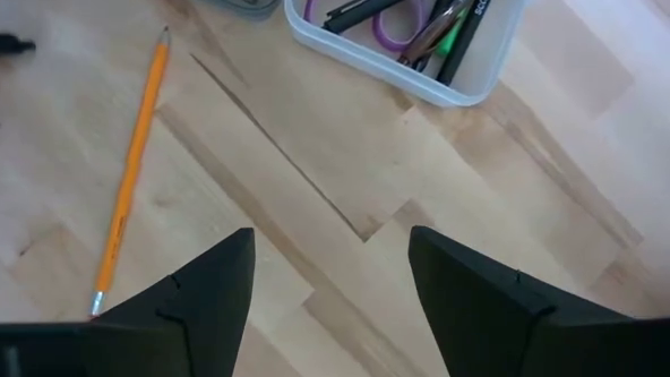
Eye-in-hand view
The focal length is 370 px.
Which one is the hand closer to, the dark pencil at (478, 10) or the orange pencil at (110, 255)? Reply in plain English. It would be the orange pencil.
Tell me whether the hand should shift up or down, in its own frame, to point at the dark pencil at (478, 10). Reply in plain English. Move the gripper up.
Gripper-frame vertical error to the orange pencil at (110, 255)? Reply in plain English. You'd move 6.6 cm down.
